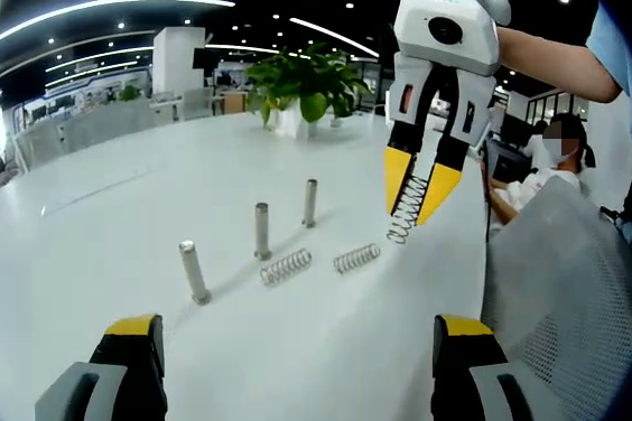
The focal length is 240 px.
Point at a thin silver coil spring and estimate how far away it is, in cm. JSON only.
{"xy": [295, 262], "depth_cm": 22.8}
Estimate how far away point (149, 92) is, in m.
4.225
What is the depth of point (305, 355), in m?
0.147
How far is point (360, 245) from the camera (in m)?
0.260
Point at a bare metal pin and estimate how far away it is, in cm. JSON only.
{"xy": [200, 293], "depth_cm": 17.3}
